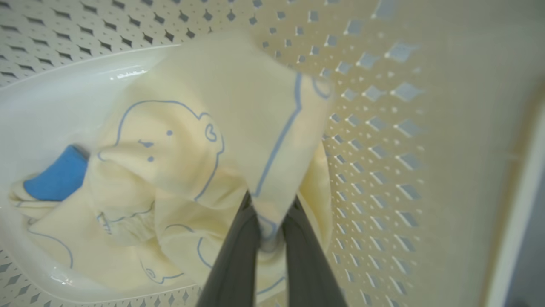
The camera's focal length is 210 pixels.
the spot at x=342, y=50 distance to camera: 6.6 in
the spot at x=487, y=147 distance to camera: 8.9 in
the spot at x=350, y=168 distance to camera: 7.4 in
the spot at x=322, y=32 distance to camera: 6.4 in
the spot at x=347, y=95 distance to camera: 7.0 in
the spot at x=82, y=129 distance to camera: 6.0 in
